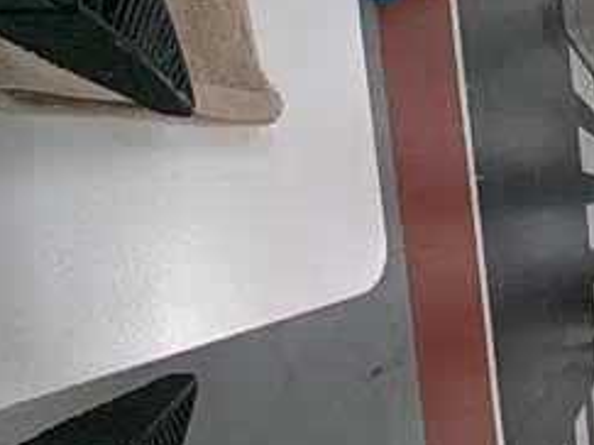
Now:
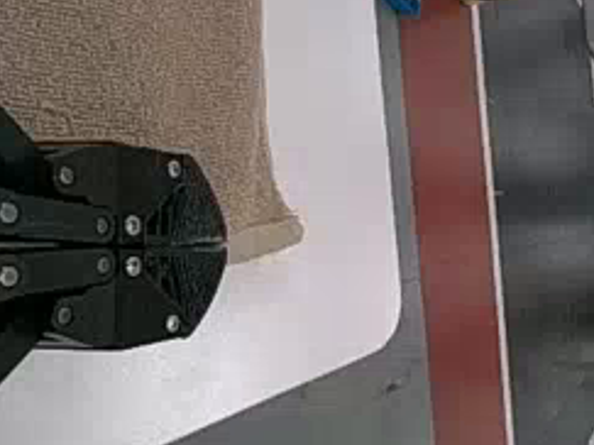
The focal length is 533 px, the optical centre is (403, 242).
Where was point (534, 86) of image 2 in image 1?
[513, 74]
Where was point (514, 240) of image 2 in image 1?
[498, 227]
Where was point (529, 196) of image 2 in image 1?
[511, 185]
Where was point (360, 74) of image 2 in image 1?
[341, 39]
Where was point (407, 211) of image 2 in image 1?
[390, 197]
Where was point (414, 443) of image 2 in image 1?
[403, 426]
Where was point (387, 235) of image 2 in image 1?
[371, 193]
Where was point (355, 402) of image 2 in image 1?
[344, 386]
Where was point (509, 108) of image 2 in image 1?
[489, 96]
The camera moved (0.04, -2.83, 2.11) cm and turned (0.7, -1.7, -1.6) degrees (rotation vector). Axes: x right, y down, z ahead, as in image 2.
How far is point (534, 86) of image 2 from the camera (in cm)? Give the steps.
Same point in image 1: (513, 74)
Lens distortion: small
Without the rotation = (513, 74) rotated by (-0.7, 1.7, 1.6) degrees = (534, 83)
Parallax in y = 83 - 86 = -3 px, too small to triangulate
Depth ≈ 391.9 cm
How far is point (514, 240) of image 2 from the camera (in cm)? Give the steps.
Same point in image 1: (498, 227)
Lens distortion: small
Without the rotation = (498, 227) rotated by (-0.7, 1.7, 1.6) degrees = (515, 236)
Parallax in y = 236 - 240 = -4 px, too small to triangulate
Depth ≈ 323.8 cm
